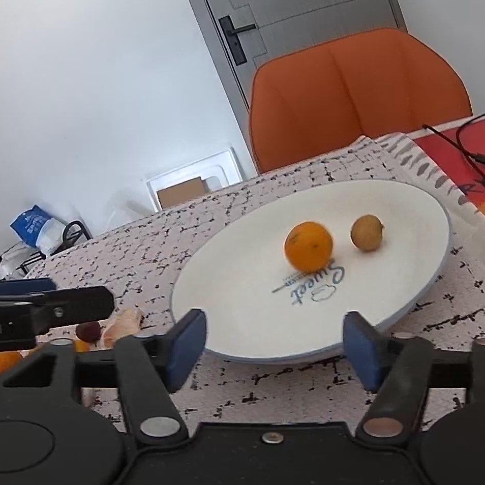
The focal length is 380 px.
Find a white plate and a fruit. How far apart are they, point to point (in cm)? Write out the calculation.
White plate: pixel (268, 314), depth ≈ 26.9 cm
Fruit: pixel (308, 245), depth ≈ 27.8 cm
Gap in the image plane ≈ 5.7 cm
Depth gap = 27.8 - 26.9 = 0.9 cm
Straight-line distance = √(gap in the image plane² + depth gap²) = √(5.7² + 0.9²) = 5.8 cm
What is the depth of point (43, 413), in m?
0.05
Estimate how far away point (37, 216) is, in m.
1.81
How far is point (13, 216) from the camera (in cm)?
190.5
